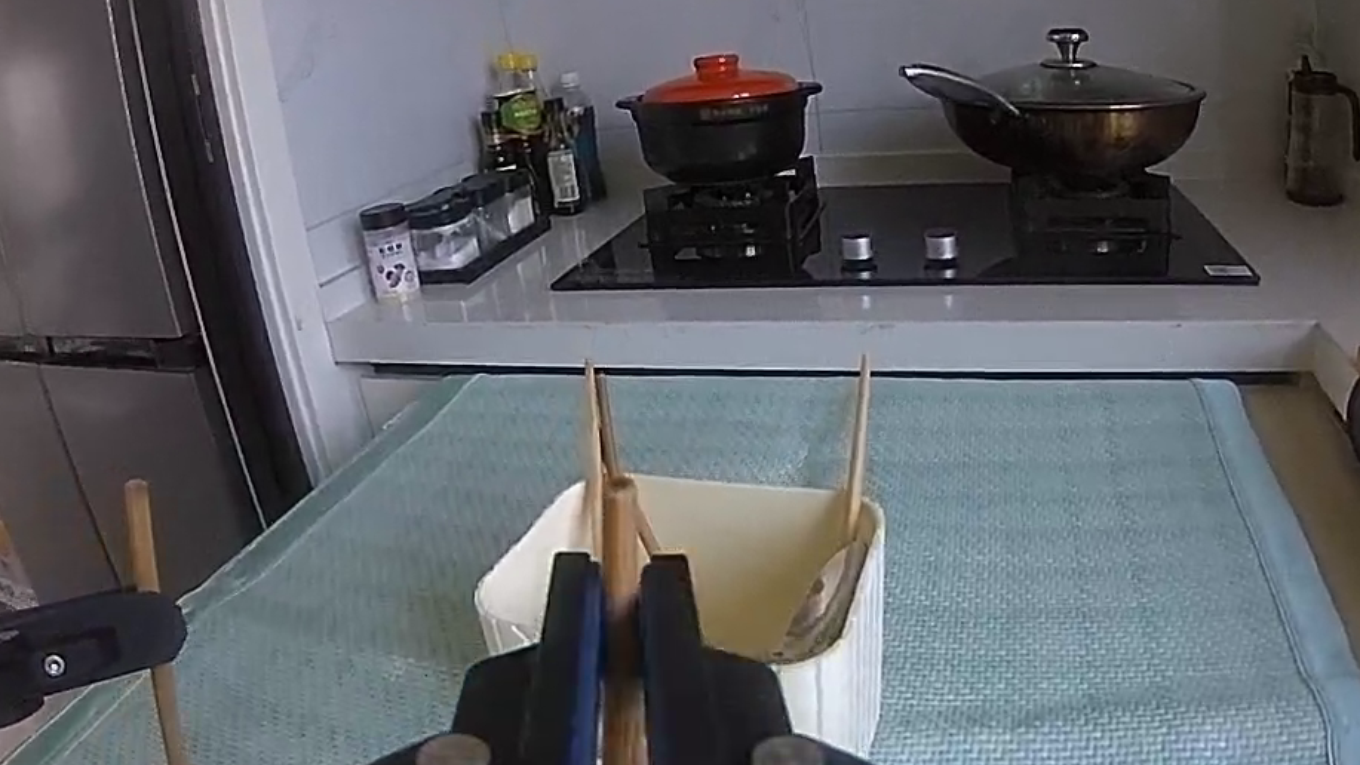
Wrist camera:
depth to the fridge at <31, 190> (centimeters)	108.4
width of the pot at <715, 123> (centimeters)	20.2
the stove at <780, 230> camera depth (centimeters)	104.2
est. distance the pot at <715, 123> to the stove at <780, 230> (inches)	5.7
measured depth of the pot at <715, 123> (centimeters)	102.0
